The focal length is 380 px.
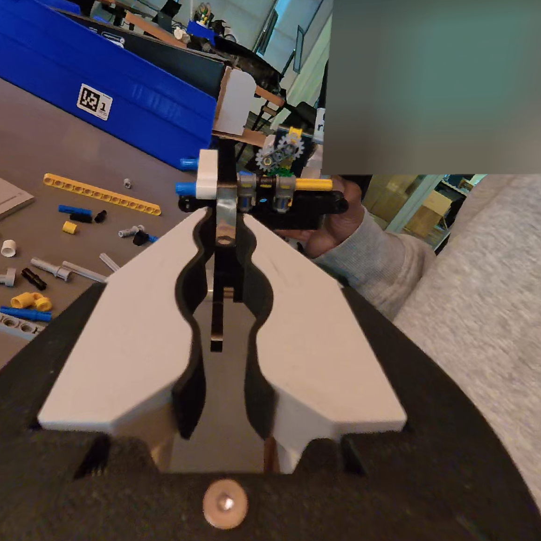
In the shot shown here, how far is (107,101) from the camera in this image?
431 millimetres

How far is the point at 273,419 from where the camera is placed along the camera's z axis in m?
0.075

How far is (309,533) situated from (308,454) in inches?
0.48

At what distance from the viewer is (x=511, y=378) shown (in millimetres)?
229

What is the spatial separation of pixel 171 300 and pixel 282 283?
1.10 inches

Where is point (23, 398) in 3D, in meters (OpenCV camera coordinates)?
(-0.045, 0.023, 0.064)

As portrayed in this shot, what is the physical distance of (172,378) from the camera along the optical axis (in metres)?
0.071

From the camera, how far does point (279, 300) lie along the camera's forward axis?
0.092 metres

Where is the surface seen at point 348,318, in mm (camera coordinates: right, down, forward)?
(17, 11, 89)

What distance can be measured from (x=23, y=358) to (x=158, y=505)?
4.3 cm

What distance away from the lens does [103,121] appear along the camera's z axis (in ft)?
1.458

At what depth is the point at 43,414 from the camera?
0.205 ft

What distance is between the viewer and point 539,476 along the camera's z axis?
0.197 meters

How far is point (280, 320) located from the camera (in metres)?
0.086

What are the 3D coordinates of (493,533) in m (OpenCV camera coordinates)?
(0.030, 0.035, 0.057)
